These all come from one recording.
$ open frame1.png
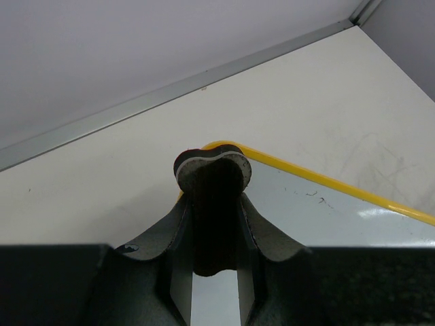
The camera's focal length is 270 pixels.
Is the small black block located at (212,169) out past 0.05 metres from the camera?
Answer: yes
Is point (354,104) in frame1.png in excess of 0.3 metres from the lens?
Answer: yes
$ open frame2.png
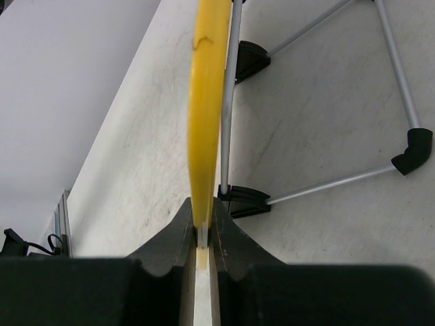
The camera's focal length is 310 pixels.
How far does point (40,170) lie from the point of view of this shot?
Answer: 0.783 metres
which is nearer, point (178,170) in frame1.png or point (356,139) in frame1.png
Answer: point (178,170) in frame1.png
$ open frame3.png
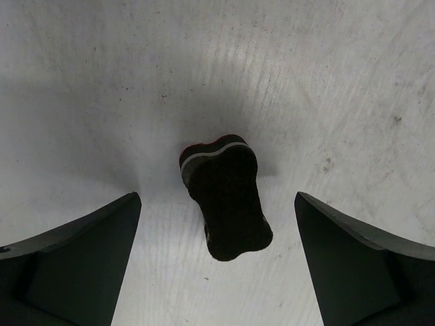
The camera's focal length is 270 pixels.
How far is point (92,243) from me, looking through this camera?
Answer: 0.096 metres
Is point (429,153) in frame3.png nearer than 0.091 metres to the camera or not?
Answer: no
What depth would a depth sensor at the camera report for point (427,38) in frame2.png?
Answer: 0.185 metres
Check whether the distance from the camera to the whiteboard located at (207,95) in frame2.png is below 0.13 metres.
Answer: yes
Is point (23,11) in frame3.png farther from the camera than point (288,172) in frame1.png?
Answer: no
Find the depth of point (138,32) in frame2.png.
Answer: 0.781 metres
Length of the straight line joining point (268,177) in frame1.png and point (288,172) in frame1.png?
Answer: 0.013 metres
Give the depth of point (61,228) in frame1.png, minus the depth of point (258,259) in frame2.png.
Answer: 0.173 metres
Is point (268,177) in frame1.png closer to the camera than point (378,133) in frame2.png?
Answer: yes
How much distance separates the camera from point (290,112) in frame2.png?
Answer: 0.253 metres
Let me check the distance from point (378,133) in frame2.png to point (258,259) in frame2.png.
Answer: 0.146 metres
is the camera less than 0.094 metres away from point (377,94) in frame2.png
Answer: no
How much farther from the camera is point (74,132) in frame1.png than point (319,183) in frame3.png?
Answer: 0.119 metres
